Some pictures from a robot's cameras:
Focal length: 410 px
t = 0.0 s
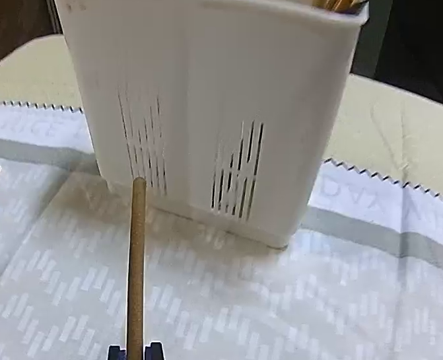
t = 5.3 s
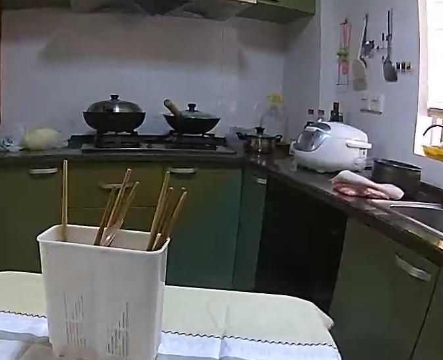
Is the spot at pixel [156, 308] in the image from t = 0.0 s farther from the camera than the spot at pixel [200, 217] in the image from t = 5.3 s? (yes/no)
no
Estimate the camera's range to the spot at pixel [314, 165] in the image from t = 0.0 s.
roughly 0.201 m
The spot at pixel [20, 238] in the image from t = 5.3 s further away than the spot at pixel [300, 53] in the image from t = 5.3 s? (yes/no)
no
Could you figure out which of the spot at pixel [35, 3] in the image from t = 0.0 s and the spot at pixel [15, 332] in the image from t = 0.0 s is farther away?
the spot at pixel [35, 3] in the image from t = 0.0 s
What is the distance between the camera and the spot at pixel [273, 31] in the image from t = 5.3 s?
roughly 2.531 m
